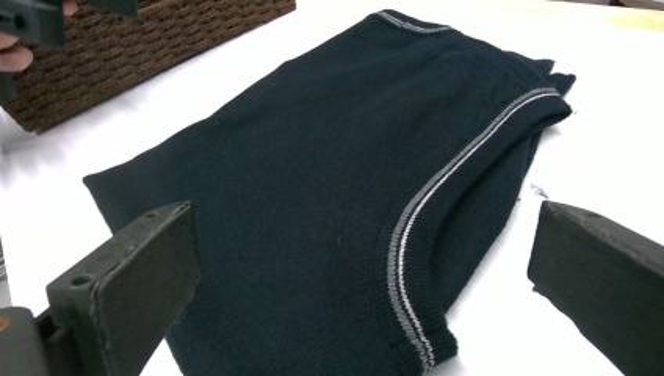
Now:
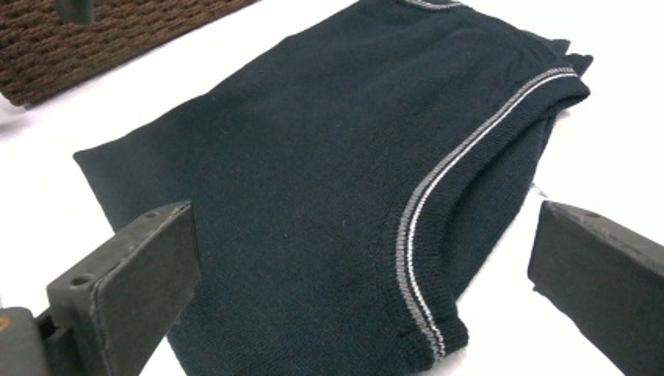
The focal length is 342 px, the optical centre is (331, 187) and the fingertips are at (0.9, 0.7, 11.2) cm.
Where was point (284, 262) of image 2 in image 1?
[282, 278]
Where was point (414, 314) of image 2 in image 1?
[404, 326]
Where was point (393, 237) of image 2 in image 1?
[385, 253]
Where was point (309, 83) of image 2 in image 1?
[306, 106]
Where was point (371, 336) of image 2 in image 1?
[364, 347]
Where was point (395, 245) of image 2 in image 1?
[386, 260]
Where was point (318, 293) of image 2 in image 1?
[314, 308]
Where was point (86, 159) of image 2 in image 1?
[95, 182]
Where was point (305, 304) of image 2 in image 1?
[302, 318]
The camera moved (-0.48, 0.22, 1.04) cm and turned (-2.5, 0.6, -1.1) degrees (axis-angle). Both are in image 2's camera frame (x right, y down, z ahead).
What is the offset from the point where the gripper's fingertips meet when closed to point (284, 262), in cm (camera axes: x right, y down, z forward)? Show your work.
In image 1: (282, 278)
Lens distortion: small
Without the rotation = (282, 278) rotated by (2.5, -0.6, 1.1) degrees = (277, 261)
Shift in x = 277 - 284 = -7 px, too small to triangulate
Estimated depth ≈ 17.3 cm
Right of the camera = (x - centre x) * depth / focal length = (284 - 331) * 17.3 / 342 = -2.4 cm
Down from the camera = (y - centre y) * depth / focal length = (262 - 187) * 17.3 / 342 = 3.8 cm
From the fingertips = (right, down, depth) - fingertips = (-2.4, 3.8, 17.3) - (0.9, 0.7, 11.2) = (-3.3, 3.1, 6.1) cm
Is that point where the fingertips would close? no
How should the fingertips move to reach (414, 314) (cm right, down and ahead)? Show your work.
In image 1: (404, 326)
Lens distortion: small
Without the rotation = (404, 326) rotated by (2.5, -0.6, 1.1) degrees = (397, 310)
Shift in x = 397 - 414 = -17 px
Pixels from centre = 397 - 331 = 66 px
Depth = (focal length * move right - pixels from centre * move ahead) / shift = (342 * (-0.48) - 66 * 1.04) / (-17) = (-164.16 - 68.64) / (-17) = -232.8 / (-17) = 13.7 cm
Right of the camera = (x - centre x) * depth / focal length = (414 - 331) * 13.7 / 342 = 3.3 cm
Down from the camera = (y - centre y) * depth / focal length = (314 - 187) * 13.7 / 342 = 5.1 cm
From the fingertips = (right, down, depth) - fingertips = (3.3, 5.1, 13.7) - (0.9, 0.7, 11.2) = (2.4, 4.4, 2.5) cm
Is that point where the fingertips would close? no
